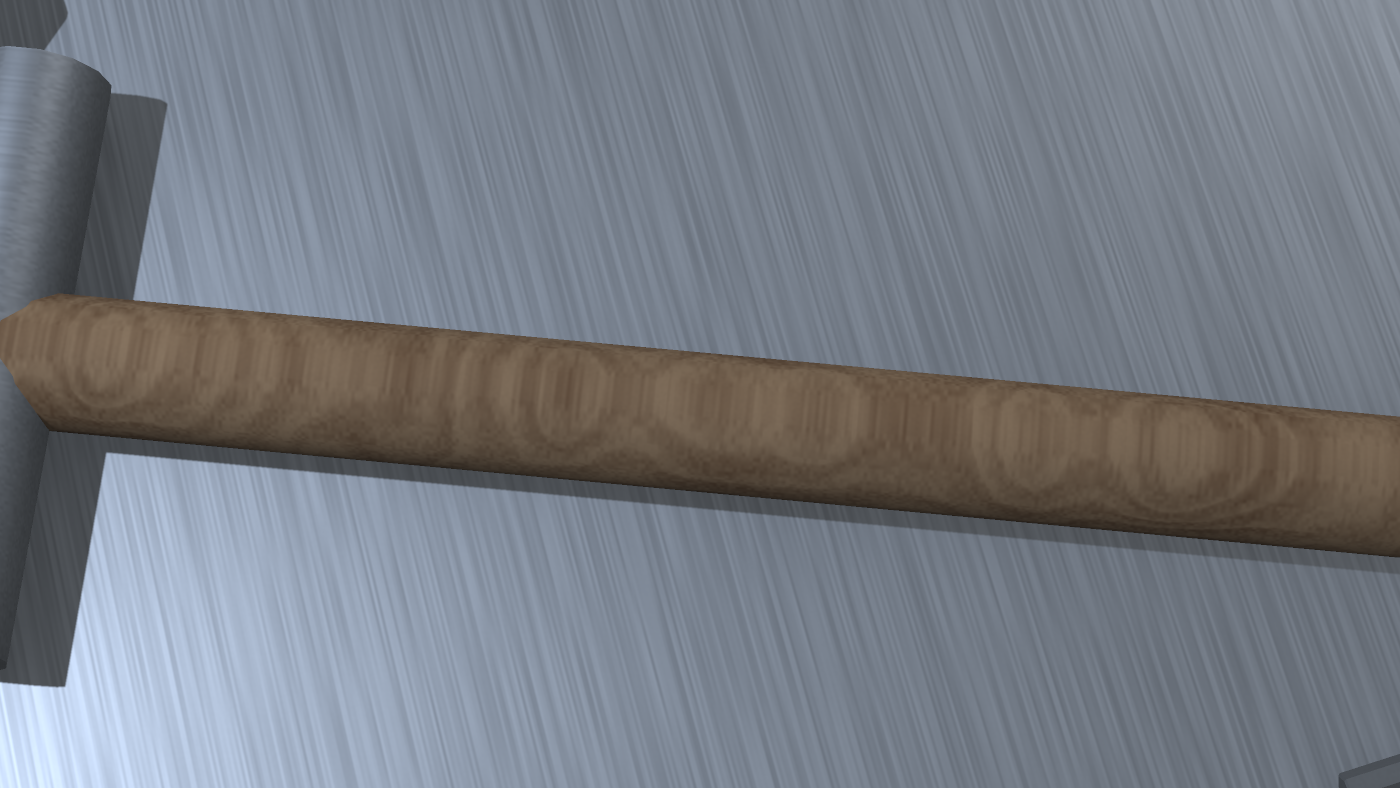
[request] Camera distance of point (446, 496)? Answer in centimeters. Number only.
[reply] 49.8
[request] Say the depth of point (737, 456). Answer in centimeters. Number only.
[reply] 47.7
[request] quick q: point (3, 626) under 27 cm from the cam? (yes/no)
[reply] no
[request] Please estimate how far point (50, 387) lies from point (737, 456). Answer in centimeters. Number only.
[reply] 12.1
